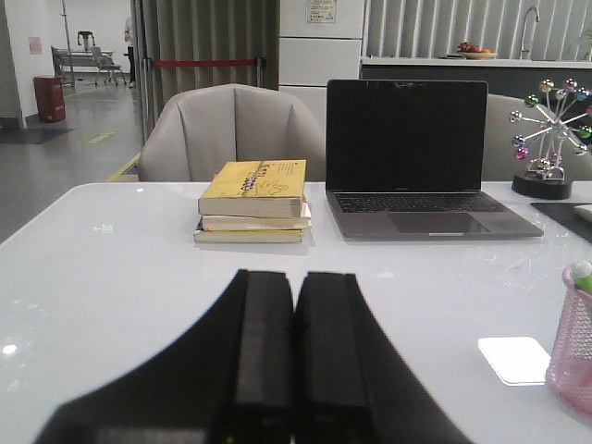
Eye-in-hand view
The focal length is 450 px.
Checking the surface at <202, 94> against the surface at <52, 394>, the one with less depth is the surface at <52, 394>.
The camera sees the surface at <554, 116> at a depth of 0.874m.
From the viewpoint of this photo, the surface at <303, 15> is 3.100m away.
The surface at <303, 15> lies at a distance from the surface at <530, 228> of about 2.754m.
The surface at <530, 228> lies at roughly 0.696m from the camera.
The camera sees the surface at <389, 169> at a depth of 0.852m.
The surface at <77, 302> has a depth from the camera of 0.496m.
